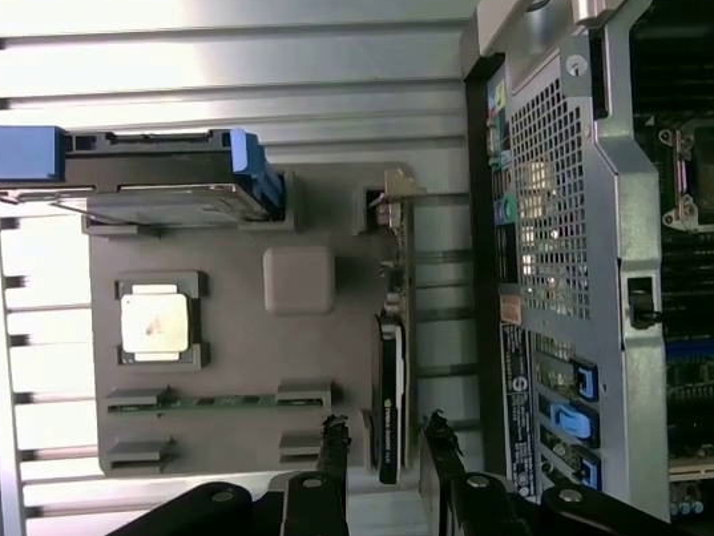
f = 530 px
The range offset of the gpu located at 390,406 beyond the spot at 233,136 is 8.5 centimeters.
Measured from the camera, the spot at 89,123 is 35.8 centimeters away.
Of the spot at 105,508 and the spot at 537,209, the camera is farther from the spot at 105,508.
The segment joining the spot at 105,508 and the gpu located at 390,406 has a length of 22.8 centimeters.
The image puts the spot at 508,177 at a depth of 31.7 centimeters.
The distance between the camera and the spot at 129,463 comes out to 33.2 centimeters.
